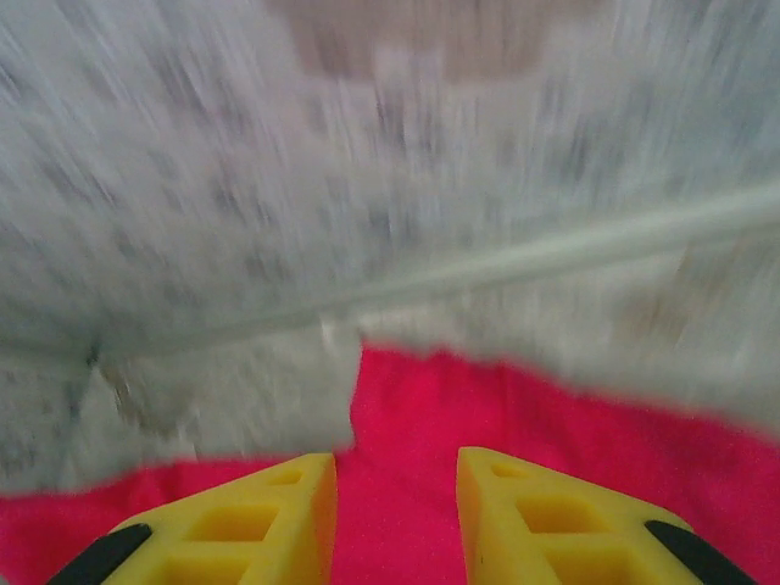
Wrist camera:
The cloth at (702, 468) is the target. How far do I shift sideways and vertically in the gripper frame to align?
right by 11.9 centimetres, then down by 6.7 centimetres
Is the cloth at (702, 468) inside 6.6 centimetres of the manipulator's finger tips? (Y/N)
N
